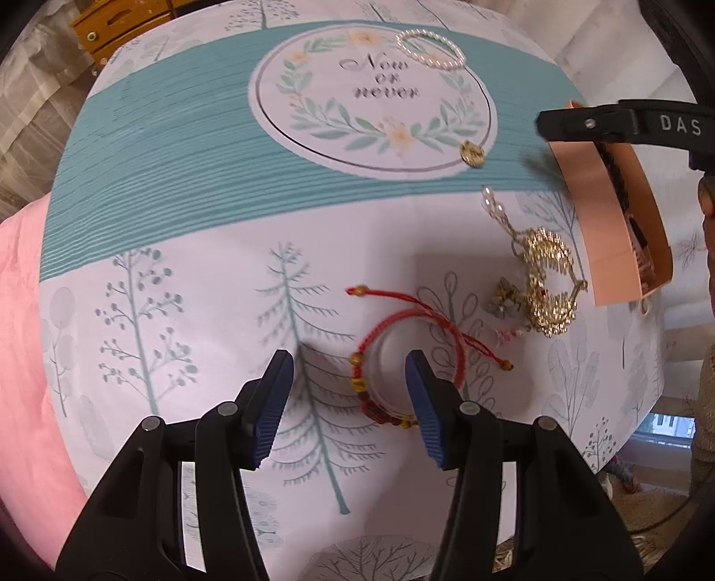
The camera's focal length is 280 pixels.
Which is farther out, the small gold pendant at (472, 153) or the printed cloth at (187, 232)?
The small gold pendant.

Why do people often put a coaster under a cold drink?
A coaster catches the moisture that drips off the glass so it doesn't mark the furniture.

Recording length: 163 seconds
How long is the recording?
163 seconds

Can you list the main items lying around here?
Bracelets, gold jewelry and an orange box

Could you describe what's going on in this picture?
A black two-fingered gripper is held over a cloth-covered surface, with its tips near a red corded piece with beads. Other small accessories, including a string of pearls and some gold pieces, lie nearby. An open orange box stands on the right, and light curtains hang in the background.

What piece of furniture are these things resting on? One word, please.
Table

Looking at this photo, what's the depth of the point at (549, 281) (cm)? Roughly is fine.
~16 cm.

